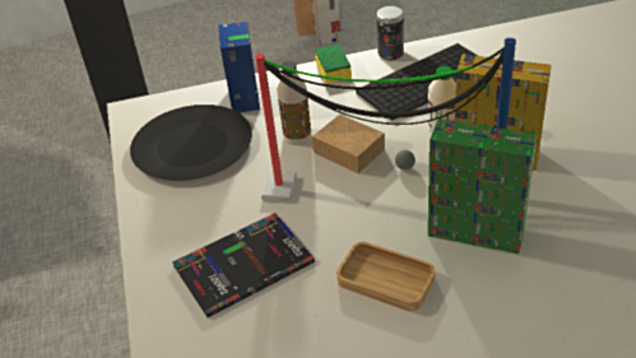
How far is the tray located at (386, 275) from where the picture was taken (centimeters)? 129cm
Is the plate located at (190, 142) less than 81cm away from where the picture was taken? Nope
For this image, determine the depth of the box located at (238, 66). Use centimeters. 159cm
